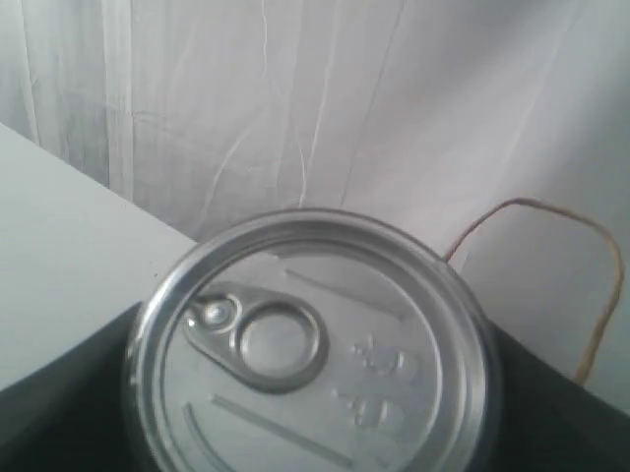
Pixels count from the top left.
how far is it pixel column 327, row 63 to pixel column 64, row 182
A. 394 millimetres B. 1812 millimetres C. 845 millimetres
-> A
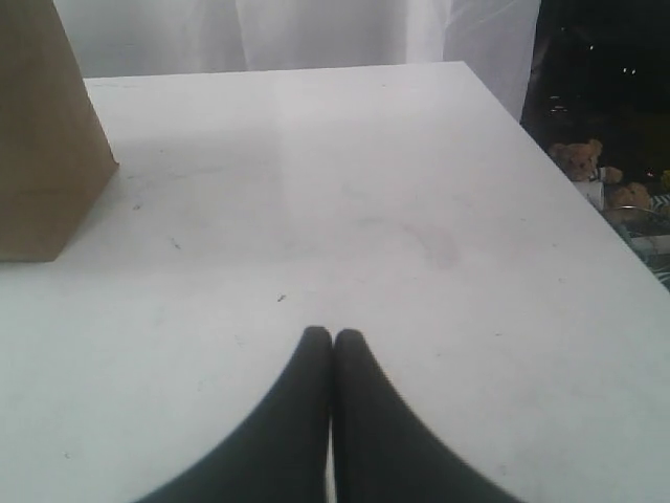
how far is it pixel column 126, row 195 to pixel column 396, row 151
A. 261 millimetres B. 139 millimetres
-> A
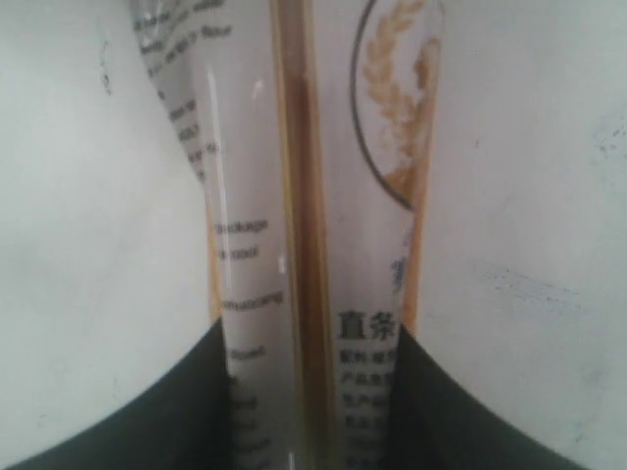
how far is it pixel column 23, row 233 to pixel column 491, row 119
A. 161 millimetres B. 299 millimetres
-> A
